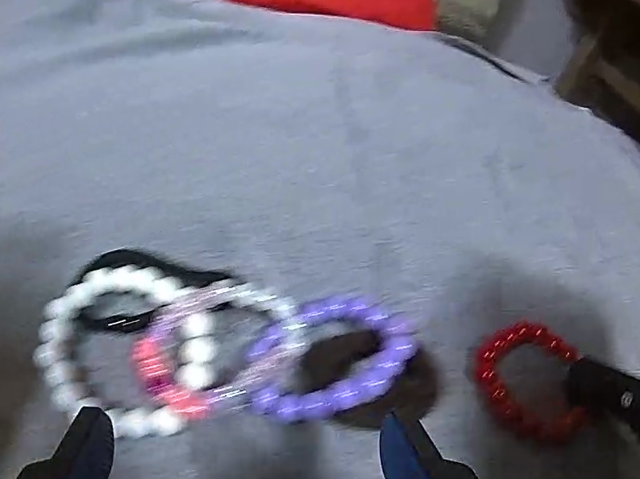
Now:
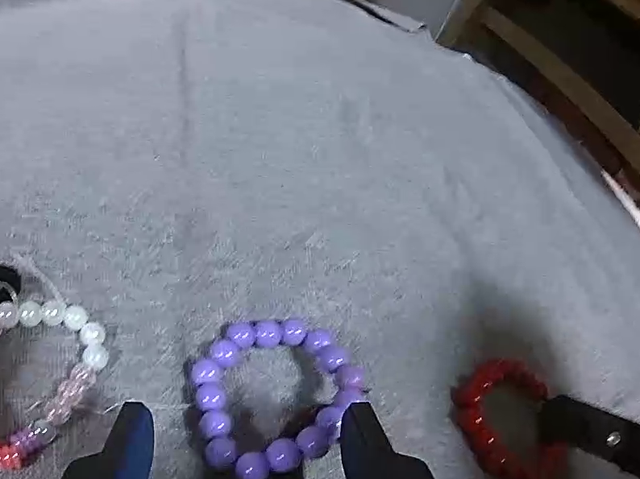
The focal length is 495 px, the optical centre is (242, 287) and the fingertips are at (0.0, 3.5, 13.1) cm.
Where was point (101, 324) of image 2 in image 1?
[305, 319]
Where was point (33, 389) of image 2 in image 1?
[239, 366]
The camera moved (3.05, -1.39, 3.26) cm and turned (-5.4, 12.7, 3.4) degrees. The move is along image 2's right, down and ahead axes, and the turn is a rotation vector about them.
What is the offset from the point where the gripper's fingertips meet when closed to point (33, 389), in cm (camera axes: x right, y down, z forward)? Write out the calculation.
Same point in image 1: (239, 366)
Lens distortion: too large to triangulate
Depth by eye ≈ 13.5 cm
Right of the camera ≈ -6.2 cm
Down from the camera ≈ 3.0 cm
Offset = (right, down, depth) − fingertips = (-6.2, 3.0, 13.5) − (0.0, 3.5, 13.1) = (-6.2, -0.5, 0.4) cm
Would closing now pinch that exact spot? no
